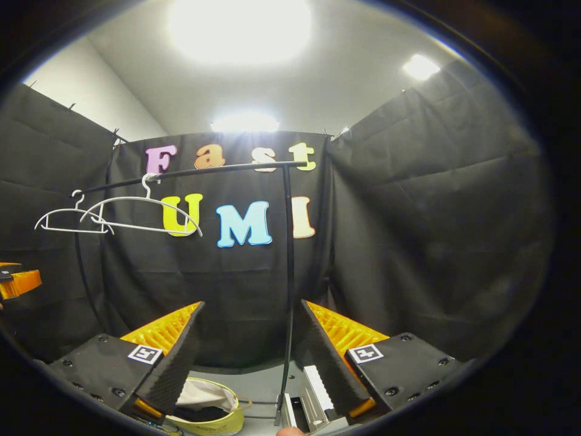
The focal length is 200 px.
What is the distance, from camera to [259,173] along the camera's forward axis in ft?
4.02

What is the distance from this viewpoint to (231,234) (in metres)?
1.08

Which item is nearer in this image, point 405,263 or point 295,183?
point 405,263

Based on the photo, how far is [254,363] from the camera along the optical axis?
891mm

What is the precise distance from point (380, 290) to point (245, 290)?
0.72m

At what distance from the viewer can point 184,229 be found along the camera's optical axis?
1026 mm

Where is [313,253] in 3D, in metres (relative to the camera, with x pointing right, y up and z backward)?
(0.144, -0.238, -1.145)

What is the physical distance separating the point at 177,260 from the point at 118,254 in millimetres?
426

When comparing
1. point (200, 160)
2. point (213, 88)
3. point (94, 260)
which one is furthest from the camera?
point (213, 88)

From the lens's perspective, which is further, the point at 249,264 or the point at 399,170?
the point at 249,264

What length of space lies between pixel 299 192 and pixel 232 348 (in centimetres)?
118.1

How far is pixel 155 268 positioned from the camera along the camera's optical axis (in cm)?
89.8

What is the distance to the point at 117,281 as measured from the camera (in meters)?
0.78

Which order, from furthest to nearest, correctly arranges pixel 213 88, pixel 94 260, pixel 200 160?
pixel 213 88, pixel 200 160, pixel 94 260

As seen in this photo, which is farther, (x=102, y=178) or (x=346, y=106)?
(x=346, y=106)

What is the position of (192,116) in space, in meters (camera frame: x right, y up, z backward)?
(-1.391, 1.773, -2.282)

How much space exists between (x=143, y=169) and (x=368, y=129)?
1508mm

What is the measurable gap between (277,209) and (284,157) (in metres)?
0.44

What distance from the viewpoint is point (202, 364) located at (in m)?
0.79

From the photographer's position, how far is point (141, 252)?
89.1cm

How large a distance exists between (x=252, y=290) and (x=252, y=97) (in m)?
2.57

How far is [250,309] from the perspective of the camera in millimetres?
972

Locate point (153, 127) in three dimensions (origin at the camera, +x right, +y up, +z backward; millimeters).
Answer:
(-1984, 1614, -2095)
